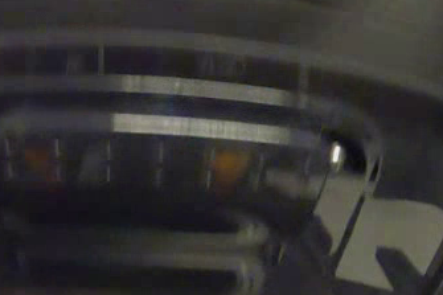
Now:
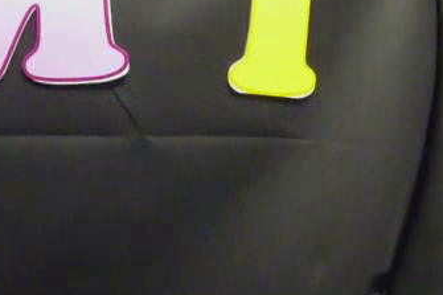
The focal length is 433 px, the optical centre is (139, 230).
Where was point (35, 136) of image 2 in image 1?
out of view
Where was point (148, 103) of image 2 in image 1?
out of view
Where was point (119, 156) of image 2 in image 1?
[138, 2]
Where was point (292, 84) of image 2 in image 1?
out of view
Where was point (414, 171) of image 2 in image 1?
out of view
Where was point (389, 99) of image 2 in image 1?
out of view
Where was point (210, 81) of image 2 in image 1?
out of view
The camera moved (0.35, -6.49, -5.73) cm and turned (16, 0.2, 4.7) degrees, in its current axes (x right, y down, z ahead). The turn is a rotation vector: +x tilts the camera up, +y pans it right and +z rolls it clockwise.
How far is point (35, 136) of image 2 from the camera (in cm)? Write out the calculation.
Match in image 1: out of view, so can't triangulate
Depth ≈ 59.4 cm
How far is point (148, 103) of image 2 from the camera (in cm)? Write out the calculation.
Match in image 1: out of view, so can't triangulate
Depth ≈ 59.7 cm
